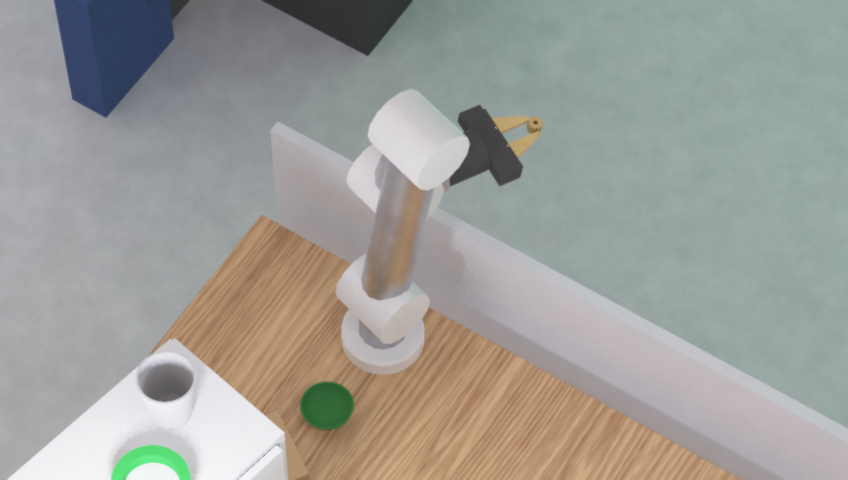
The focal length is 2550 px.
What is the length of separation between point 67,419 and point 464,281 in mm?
1209

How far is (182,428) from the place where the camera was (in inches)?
134.97

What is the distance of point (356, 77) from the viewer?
527.5cm

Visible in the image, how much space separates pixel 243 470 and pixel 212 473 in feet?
0.136

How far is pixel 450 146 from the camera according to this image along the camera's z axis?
11.430 ft

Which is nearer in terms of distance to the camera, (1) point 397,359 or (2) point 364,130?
(1) point 397,359

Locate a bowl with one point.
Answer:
[326,405]

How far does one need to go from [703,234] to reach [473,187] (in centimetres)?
47.0

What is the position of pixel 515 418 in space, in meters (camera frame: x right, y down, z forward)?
(0.138, 0.268, 3.835)

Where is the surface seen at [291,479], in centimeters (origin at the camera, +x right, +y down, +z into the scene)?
(-19.5, 35.2, 374.5)

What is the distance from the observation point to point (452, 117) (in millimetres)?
5224

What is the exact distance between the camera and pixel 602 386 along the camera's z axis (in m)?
3.930

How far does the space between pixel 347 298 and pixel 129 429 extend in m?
0.483

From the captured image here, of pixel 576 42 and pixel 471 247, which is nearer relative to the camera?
pixel 471 247

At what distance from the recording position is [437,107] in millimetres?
5236

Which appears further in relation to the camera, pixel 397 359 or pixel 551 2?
pixel 551 2

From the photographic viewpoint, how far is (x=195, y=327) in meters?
3.914

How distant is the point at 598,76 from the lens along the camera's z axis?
207.95 inches
